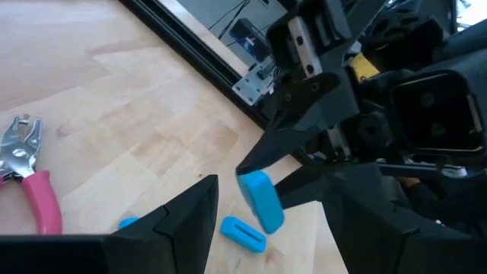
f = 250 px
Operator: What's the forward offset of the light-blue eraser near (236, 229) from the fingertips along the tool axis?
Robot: 13.2 centimetres.
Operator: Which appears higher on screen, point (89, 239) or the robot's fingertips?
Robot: The robot's fingertips.
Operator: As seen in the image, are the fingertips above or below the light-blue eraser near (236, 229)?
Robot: Above.
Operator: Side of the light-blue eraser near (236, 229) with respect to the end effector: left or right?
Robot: Left.
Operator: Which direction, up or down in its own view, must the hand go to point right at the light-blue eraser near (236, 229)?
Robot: Down.
